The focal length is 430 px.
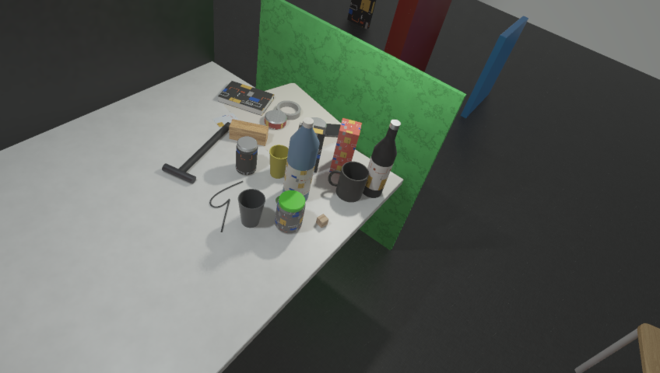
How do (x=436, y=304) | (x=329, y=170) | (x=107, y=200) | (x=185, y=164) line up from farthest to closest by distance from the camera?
(x=436, y=304) → (x=329, y=170) → (x=185, y=164) → (x=107, y=200)

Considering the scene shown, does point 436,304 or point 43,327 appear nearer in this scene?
point 43,327

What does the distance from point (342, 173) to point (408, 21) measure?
5.002 ft

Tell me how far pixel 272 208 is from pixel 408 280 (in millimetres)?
1104

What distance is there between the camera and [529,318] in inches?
85.53

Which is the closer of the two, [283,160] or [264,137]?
[283,160]

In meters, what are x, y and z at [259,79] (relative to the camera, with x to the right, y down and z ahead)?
(-0.368, -0.559, 2.233)

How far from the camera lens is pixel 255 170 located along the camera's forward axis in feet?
4.777

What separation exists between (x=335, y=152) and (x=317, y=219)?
10.08 inches

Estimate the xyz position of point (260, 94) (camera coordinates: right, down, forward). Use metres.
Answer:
(-0.282, -0.373, 1.730)

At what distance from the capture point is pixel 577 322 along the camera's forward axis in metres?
2.208

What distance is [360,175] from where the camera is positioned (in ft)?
4.776

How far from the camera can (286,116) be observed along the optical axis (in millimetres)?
1642

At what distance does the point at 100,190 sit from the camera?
1.292 m

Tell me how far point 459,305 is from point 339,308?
0.620m

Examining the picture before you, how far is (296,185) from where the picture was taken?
4.356 ft

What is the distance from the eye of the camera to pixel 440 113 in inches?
66.99
